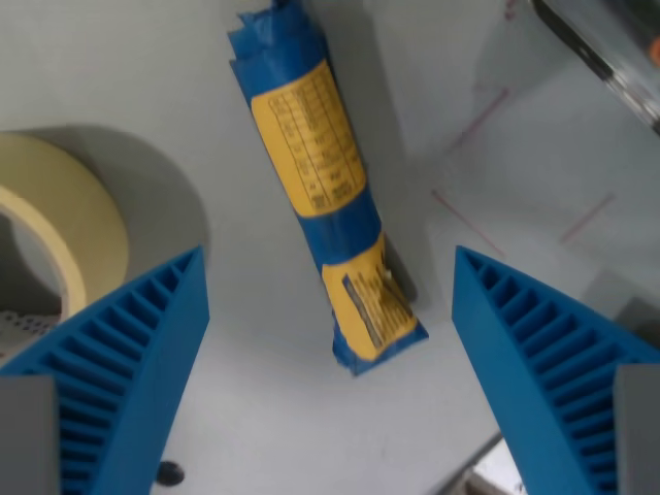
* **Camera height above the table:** 0.26 m
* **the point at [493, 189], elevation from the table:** 0.00 m
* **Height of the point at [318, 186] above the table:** 0.03 m
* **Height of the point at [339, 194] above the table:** 0.03 m
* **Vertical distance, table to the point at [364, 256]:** 0.03 m
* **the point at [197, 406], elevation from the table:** 0.00 m
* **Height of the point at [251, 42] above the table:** 0.03 m
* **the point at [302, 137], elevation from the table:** 0.03 m
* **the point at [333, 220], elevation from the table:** 0.03 m
